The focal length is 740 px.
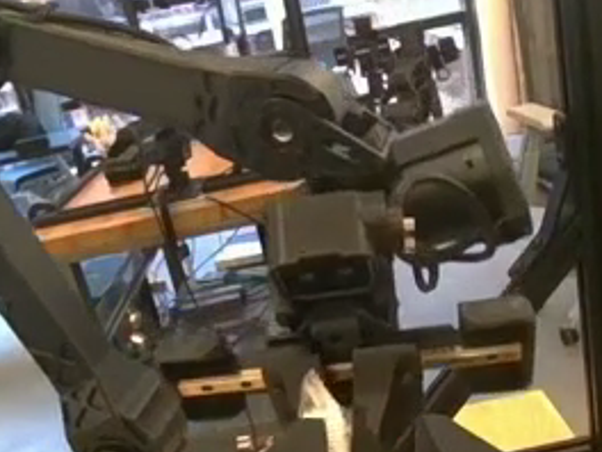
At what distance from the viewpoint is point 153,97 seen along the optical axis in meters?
0.421

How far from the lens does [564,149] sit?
17.70 inches

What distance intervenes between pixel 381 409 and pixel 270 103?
0.561 ft

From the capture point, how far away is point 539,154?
2.477 metres

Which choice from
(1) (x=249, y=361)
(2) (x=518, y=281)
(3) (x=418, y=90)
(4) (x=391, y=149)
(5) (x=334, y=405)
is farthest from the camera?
(3) (x=418, y=90)

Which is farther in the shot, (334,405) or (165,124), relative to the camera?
(165,124)

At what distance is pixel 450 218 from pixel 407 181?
30mm

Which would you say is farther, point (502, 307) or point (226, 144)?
point (226, 144)

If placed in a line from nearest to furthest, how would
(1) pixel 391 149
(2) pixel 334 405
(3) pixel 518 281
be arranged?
(2) pixel 334 405, (1) pixel 391 149, (3) pixel 518 281

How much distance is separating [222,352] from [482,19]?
392.1 cm

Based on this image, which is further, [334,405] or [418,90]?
[418,90]

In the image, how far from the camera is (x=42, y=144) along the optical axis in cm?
388.0

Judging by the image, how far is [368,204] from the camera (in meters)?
0.335

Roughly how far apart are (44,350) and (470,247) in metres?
0.290

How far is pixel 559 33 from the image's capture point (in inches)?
17.05

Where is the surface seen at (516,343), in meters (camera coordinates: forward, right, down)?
(0.350, 0.104, 0.057)

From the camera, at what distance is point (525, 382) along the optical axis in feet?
1.205

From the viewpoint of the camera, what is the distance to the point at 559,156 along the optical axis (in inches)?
18.08

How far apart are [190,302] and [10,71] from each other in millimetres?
2561

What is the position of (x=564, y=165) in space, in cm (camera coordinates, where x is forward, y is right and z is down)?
(45.2, 16.0, -3.6)

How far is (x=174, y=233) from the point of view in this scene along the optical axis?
1758mm

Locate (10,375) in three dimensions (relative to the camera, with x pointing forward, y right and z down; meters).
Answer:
(3.116, -1.244, 0.640)

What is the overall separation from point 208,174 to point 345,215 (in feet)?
5.478
